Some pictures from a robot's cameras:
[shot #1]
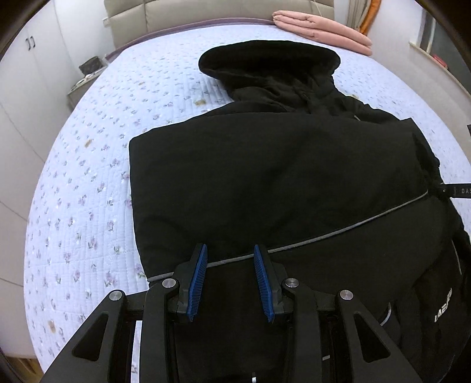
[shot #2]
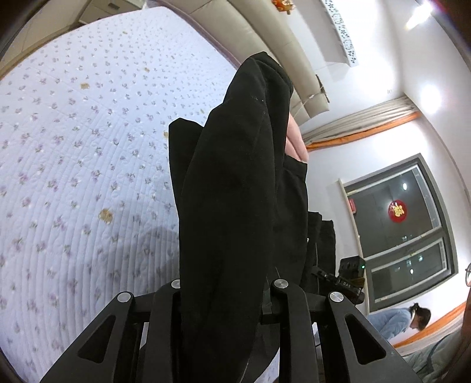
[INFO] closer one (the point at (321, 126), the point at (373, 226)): the point at (373, 226)
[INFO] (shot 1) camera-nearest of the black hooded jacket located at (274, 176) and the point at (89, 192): the black hooded jacket located at (274, 176)
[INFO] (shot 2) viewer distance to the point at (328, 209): 77.3 inches
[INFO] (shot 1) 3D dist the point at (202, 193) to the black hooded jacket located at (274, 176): 2.3 inches
